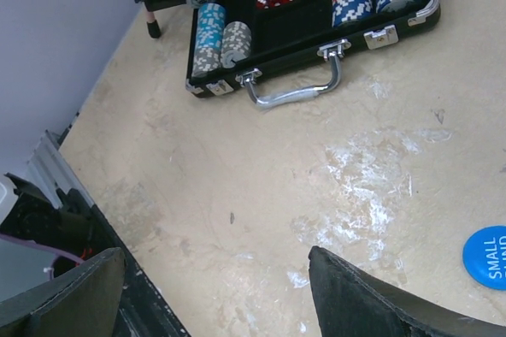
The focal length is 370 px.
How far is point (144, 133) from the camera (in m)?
0.586
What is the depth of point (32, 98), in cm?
71.4
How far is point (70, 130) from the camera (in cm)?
72.5
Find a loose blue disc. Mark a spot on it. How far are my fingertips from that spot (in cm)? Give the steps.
Where the fingertips would meet: pixel (212, 276), depth ≈ 14.8 cm
Loose blue disc: pixel (503, 257), depth ≈ 28.4 cm
Ahead = object depth - fingertip depth = 28.4 - 14.8 = 13.6 cm
Right of the fingertips ≈ 22.3 cm
Down from the fingertips ≈ 1.1 cm
Distance = √(ahead² + right² + down²) = √(13.6² + 22.3² + 1.1²) = 26.1 cm
